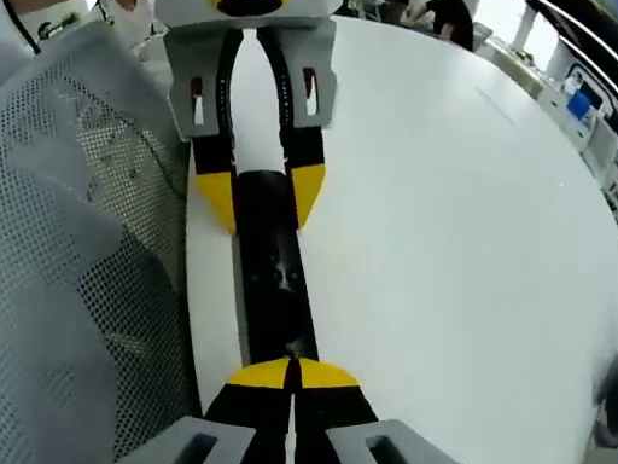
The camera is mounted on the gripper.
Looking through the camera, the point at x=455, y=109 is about 12.6 inches away.
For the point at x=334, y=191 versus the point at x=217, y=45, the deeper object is the point at x=334, y=191.
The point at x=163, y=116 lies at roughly 7.3 inches from the camera.
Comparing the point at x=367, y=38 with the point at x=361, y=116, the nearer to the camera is the point at x=361, y=116.
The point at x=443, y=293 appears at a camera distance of 6.5 inches.
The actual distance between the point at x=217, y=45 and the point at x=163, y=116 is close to 5.0 inches.
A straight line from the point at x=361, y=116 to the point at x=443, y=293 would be 7.8 inches long.
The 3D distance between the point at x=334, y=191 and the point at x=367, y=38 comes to 19.9 inches.
